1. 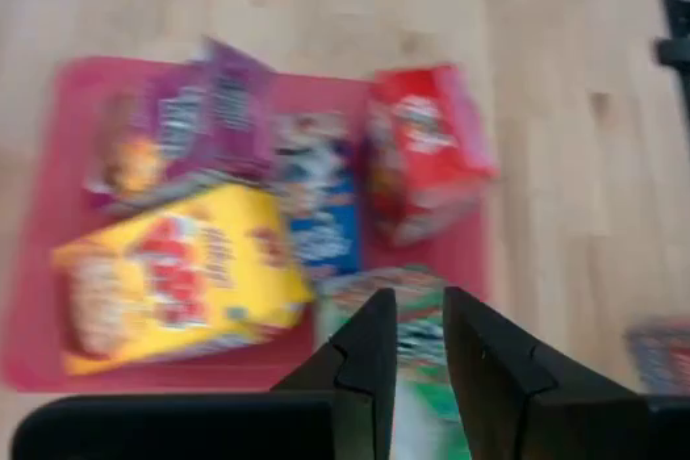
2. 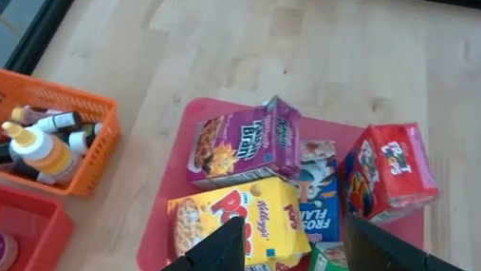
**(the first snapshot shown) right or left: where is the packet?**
Left.

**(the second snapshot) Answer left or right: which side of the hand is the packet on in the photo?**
Right.

